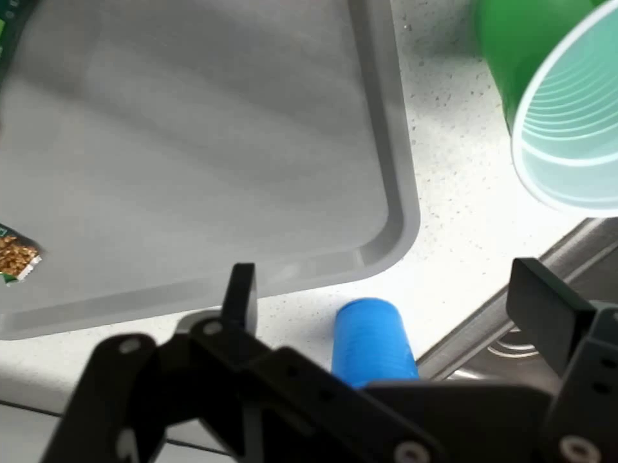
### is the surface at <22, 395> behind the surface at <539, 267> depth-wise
yes

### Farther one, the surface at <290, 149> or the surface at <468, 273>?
the surface at <468, 273>

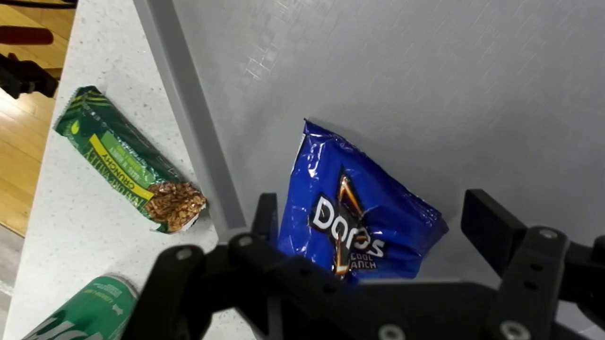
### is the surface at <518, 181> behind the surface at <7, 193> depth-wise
no

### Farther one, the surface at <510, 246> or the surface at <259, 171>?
the surface at <259, 171>

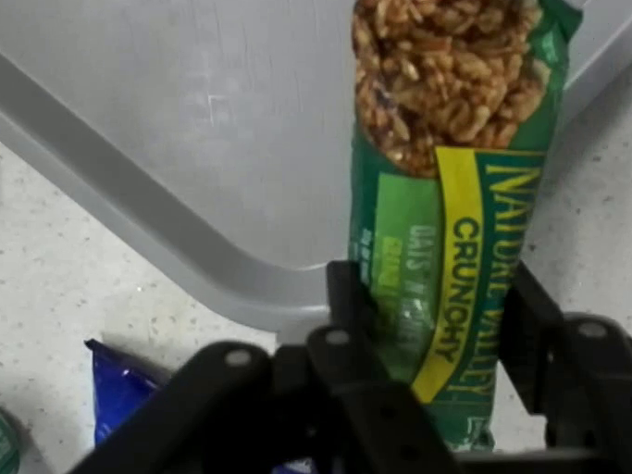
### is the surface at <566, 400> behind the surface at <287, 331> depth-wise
no

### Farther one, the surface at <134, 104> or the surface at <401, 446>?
the surface at <134, 104>

